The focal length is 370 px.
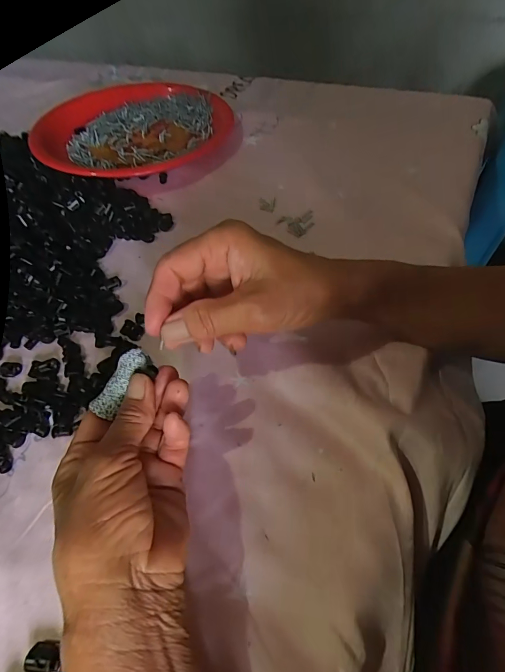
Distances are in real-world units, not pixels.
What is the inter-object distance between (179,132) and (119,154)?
0.09 m

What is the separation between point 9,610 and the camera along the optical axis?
0.22m

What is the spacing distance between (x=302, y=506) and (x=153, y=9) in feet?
3.00

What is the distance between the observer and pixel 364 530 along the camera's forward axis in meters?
0.22

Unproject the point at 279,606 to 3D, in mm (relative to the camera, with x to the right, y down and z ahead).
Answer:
(15, 149, 203)

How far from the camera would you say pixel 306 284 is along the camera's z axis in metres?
0.22

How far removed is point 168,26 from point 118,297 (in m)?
0.73

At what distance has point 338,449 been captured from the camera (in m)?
0.25

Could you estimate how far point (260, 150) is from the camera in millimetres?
476

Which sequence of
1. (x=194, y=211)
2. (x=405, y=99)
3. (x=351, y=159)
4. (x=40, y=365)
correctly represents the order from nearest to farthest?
(x=40, y=365) → (x=194, y=211) → (x=351, y=159) → (x=405, y=99)

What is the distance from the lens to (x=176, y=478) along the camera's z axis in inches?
9.03

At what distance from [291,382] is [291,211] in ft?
0.69

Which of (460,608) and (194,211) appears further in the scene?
(194,211)

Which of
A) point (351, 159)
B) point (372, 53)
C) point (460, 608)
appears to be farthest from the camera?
point (372, 53)

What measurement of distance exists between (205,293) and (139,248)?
176mm

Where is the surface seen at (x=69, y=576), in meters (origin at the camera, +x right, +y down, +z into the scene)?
(-0.080, 0.105, 0.160)

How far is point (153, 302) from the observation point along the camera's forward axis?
222 millimetres

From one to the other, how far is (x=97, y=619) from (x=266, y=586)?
0.313 feet

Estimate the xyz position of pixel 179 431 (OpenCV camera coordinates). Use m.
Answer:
(-0.043, 0.056, 0.214)

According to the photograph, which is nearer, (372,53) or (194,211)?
(194,211)

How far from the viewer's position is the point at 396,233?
16.90 inches

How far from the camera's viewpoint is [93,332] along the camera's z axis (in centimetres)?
32.9

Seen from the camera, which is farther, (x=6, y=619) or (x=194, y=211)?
(x=194, y=211)
